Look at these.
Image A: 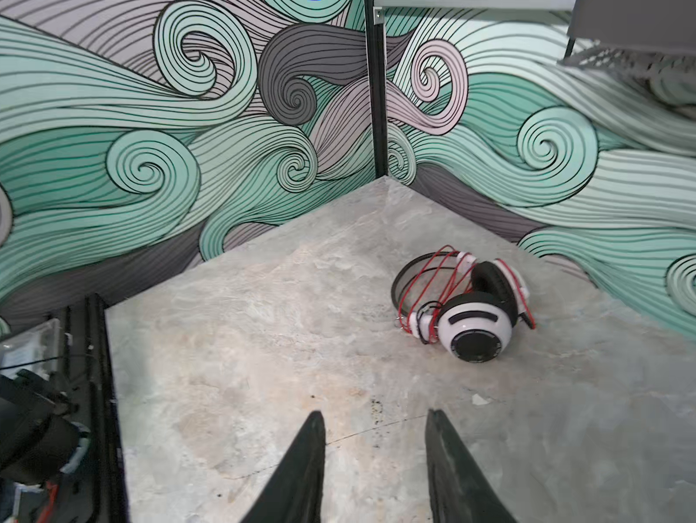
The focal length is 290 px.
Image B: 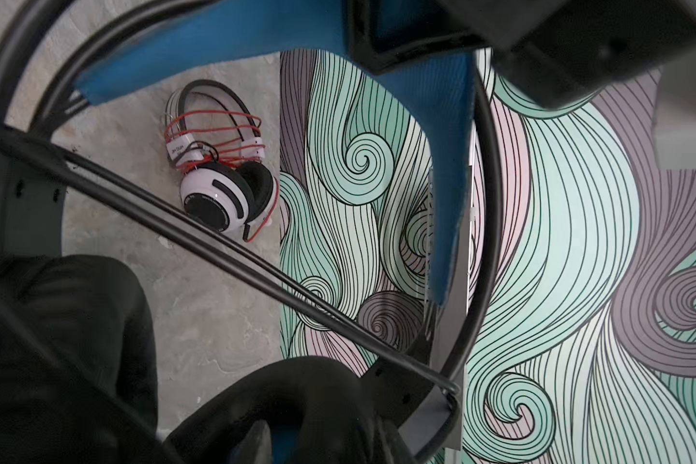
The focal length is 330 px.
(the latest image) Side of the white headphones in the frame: left.
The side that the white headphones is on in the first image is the right.
